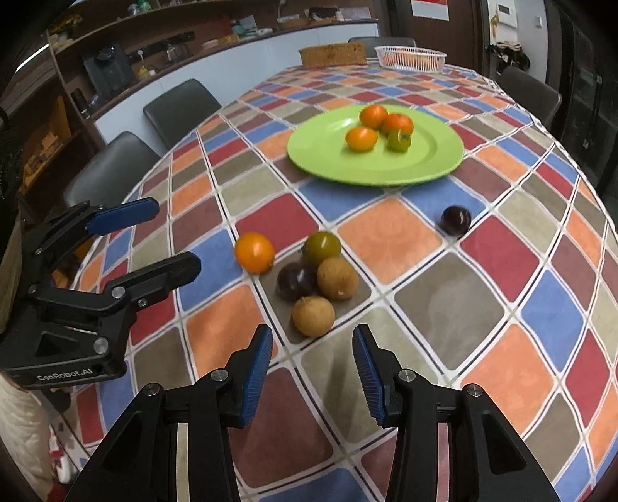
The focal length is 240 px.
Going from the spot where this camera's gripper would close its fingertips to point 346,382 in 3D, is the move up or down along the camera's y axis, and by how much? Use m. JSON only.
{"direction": "down", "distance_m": 0.035}

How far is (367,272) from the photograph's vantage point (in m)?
0.174

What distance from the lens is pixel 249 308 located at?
177mm

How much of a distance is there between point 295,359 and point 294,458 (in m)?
0.068

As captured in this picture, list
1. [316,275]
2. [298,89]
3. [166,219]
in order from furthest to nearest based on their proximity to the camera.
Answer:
[298,89]
[166,219]
[316,275]

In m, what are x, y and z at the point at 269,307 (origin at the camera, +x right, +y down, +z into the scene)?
(-0.032, 0.031, 0.174)

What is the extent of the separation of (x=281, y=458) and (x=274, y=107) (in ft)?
1.918

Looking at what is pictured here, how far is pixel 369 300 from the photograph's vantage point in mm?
162

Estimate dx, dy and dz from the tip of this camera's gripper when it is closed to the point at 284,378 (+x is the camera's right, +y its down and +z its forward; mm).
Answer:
(-19, 36, 13)

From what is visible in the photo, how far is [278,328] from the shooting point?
0.163m

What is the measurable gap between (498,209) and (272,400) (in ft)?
0.853

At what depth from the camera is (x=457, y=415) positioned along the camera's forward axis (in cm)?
6.3

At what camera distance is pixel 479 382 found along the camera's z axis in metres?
0.112

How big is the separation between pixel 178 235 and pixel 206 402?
237mm

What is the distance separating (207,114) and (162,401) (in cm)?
124.0

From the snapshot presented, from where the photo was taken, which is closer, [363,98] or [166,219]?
[166,219]

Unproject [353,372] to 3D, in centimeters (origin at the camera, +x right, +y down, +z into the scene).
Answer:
(2.6, 6.6, 13.7)

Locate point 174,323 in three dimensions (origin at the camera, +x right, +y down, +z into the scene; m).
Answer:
(-0.123, 0.051, 0.183)

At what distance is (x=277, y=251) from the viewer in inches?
7.96

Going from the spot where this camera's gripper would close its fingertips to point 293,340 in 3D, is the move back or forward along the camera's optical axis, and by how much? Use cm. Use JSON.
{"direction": "forward", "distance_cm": 2.7}

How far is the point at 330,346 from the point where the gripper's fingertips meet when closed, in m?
0.028

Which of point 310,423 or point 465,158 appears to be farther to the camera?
point 465,158

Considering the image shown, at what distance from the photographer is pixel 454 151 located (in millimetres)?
214

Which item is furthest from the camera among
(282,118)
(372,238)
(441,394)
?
(282,118)

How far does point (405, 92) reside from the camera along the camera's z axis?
394 mm

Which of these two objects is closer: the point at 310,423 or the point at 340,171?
the point at 310,423

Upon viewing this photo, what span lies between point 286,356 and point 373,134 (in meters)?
0.246
